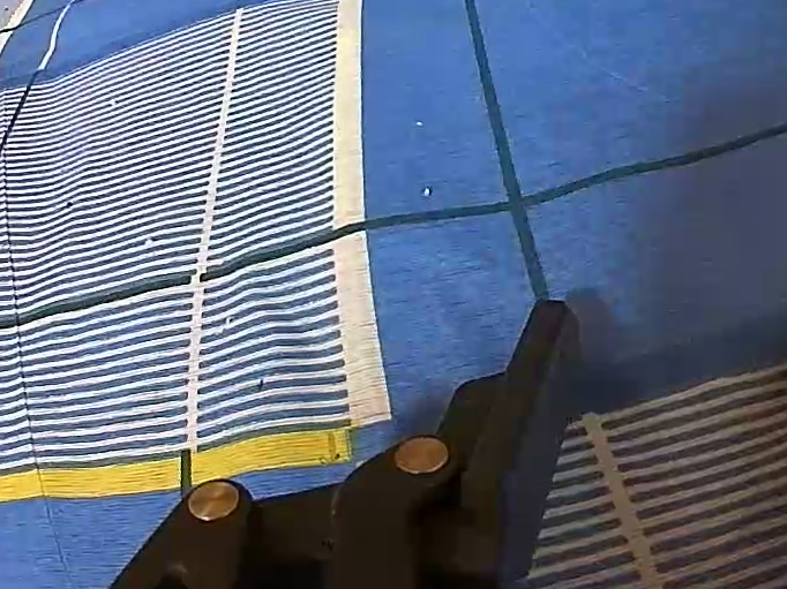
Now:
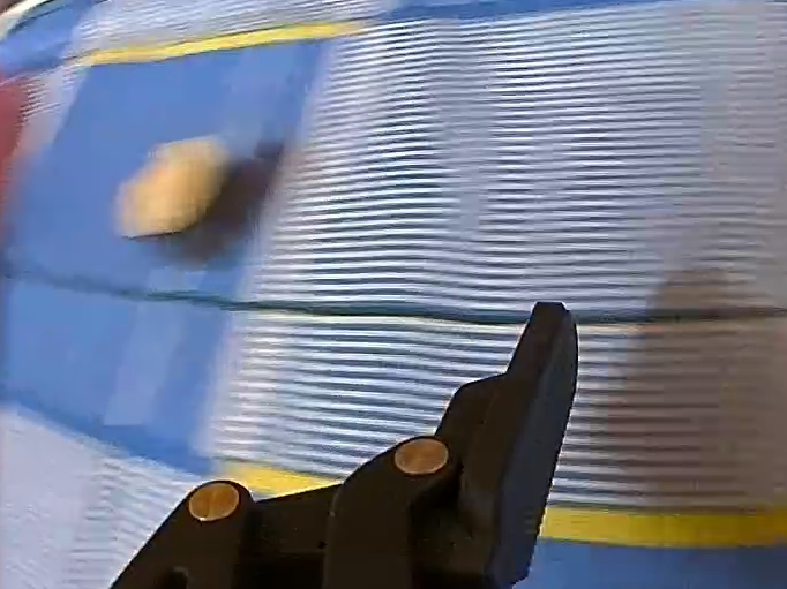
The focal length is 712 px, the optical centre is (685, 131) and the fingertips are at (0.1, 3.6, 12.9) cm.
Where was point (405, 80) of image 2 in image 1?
[9, 136]
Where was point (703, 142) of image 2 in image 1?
[219, 129]
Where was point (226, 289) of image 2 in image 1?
out of view
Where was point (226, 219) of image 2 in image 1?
out of view
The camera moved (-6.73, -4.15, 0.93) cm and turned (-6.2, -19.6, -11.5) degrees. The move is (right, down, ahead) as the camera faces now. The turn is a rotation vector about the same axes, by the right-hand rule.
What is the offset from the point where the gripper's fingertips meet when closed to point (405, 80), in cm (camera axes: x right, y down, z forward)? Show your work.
Match in image 1: (9, 136)
Lens distortion: too large to triangulate
Depth by eye ~ 20.9 cm
Right of the camera ~ -8.7 cm
Down from the camera ~ -1.6 cm
Offset = (right, down, depth) - fingertips = (-8.7, -1.6, 20.9) - (0.1, 3.6, 12.9) = (-8.8, -5.2, 8.0) cm
Between the fingers? no
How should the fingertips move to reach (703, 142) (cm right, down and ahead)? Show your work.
Match in image 1: (219, 129)
Lens distortion: too large to triangulate
Depth by eye ~ 18.3 cm
Right of the camera = (x - centre x) * depth / focal length = (703 - 685) * 18.3 / 712 = 0.5 cm
Down from the camera = (y - centre y) * depth / focal length = (142 - 131) * 18.3 / 712 = 0.3 cm
Offset = (right, down, depth) - fingertips = (0.5, 0.3, 18.3) - (0.1, 3.6, 12.9) = (0.4, -3.3, 5.4) cm
Between the fingers? no
